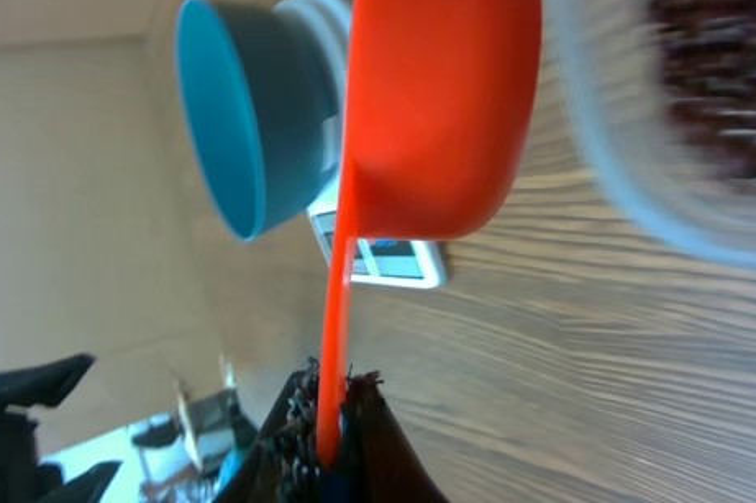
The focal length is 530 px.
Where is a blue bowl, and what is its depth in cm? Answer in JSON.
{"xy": [259, 102], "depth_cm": 29.6}
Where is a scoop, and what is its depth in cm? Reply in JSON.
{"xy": [445, 43], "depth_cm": 9.0}
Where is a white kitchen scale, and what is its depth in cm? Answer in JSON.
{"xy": [399, 264], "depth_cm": 36.8}
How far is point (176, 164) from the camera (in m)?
1.083
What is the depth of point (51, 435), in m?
0.969
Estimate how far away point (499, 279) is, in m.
0.306
